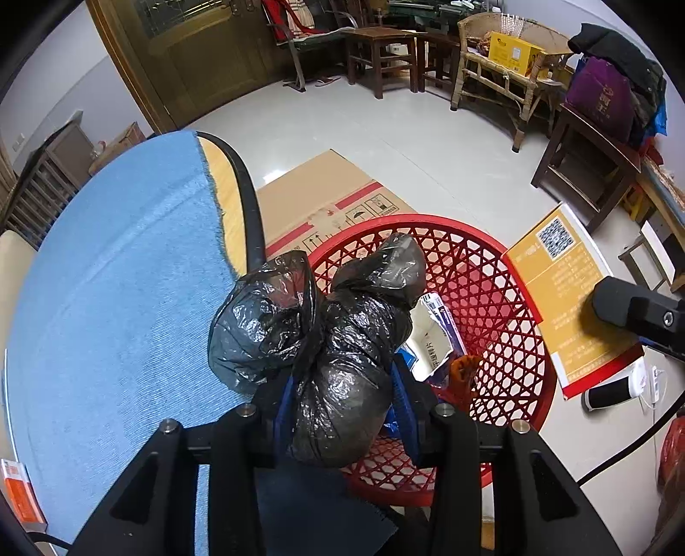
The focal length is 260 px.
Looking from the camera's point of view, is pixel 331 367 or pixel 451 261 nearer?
pixel 331 367

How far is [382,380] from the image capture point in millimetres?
104

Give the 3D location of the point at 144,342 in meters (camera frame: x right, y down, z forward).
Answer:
(-0.169, 0.042, 0.177)

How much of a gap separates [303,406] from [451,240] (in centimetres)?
20.9

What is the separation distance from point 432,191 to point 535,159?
77.3cm

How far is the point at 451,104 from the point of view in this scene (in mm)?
1262

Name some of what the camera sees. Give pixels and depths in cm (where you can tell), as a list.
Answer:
- orange wrapper (464, 372): 22.5 cm
- orange box (16, 491)
- knotted black plastic trash bag (329, 347): 10.7 cm
- red plastic laundry-style basket (492, 299)
- blue tablecloth (111, 308)

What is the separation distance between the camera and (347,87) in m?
1.55

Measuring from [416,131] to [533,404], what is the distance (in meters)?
1.47

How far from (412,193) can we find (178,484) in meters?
1.15

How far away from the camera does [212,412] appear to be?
0.491ft

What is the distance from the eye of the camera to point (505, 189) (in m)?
0.97

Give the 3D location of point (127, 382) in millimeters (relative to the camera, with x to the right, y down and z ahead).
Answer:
(-189, 79, 166)

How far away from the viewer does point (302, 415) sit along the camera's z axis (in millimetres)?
93

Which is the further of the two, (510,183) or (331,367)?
(510,183)

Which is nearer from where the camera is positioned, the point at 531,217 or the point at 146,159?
the point at 146,159

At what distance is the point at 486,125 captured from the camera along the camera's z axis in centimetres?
117.5

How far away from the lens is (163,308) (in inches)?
7.29
